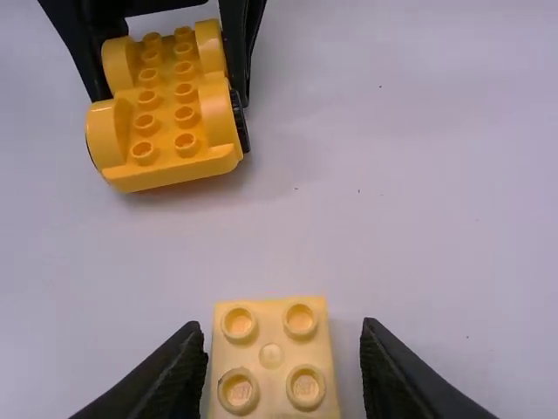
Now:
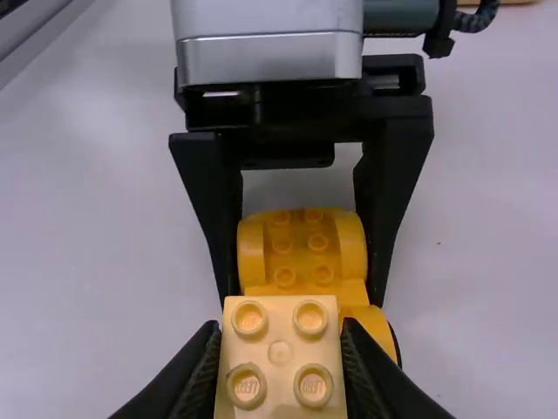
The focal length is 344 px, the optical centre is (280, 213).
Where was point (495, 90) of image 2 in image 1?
out of view
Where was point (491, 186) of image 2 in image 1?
[427, 43]
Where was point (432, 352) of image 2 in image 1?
[374, 166]
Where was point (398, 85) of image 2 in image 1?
out of view
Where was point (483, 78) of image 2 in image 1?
out of view
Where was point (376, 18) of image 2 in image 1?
moved
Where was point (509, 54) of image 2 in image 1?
out of view
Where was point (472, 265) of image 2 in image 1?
[409, 101]
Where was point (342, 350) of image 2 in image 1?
on the gripper
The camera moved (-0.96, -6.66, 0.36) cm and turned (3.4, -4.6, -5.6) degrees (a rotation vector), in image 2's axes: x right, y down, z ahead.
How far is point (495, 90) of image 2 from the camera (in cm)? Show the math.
Same point in image 1: out of view, so can't triangulate
Depth ~ 26.8 cm
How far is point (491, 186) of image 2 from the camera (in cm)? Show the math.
Same point in image 1: (427, 43)
Lens distortion: small
Without the rotation = (427, 43) rotated by (-3.4, 4.6, 5.6) degrees = (472, 78)
Parallax in y = 78 - 186 = -108 px
Pixels from centre = 78 - 213 = -135 px
Depth = (focal length * move down - pixels from centre * move ahead) / parallax = (344 * (-6.66) - (-135) * 0.36) / (-108) = (-2291.04 - (-48.6)) / (-108) = -2242.44 / (-108) = 20.8 cm
